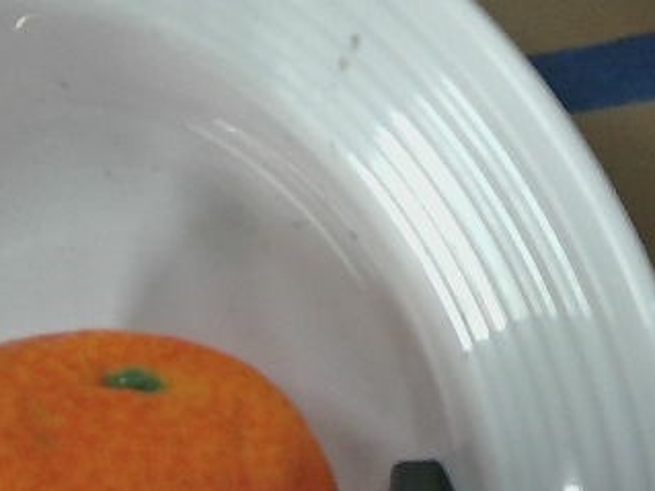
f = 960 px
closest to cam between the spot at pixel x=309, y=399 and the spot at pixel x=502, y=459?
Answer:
The spot at pixel x=502, y=459
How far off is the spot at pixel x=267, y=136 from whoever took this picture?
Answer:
About 13.7 cm
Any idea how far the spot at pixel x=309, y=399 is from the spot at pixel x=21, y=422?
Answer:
About 4.2 cm
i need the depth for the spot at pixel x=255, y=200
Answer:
About 15.1 cm
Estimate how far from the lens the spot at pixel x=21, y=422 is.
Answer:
About 13.6 cm
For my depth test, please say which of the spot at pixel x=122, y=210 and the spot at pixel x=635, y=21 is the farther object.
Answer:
The spot at pixel x=122, y=210
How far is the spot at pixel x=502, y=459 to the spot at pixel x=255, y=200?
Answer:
About 5.7 cm
